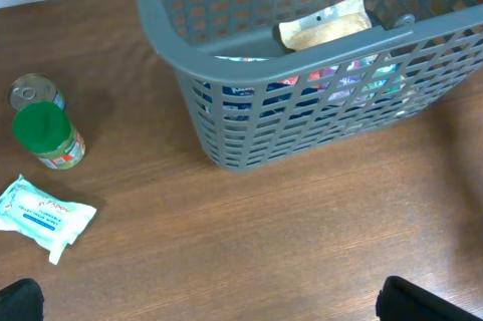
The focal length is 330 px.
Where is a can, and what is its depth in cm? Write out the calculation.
Location: (34, 89)
Edges: (8, 92), (59, 91)
Span in the image = sqrt((59 - 8)^2 + (92 - 91)^2) = 51 px
Real span ≈ 7.6 cm
Depth = focal length * real span / span in the image = 330 * 7.6 / 51 = 49.2 cm
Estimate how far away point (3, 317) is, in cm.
7.7
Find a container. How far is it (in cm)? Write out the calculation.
Location: (45, 131)
Edges: (23, 108), (77, 162)
Span in the image = sqrt((77 - 23)^2 + (162 - 108)^2) = 76 px
Real span ≈ 9.9 cm
Depth = focal length * real span / span in the image = 330 * 9.9 / 76 = 43.0 cm
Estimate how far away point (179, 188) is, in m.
0.474
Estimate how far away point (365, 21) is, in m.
0.541
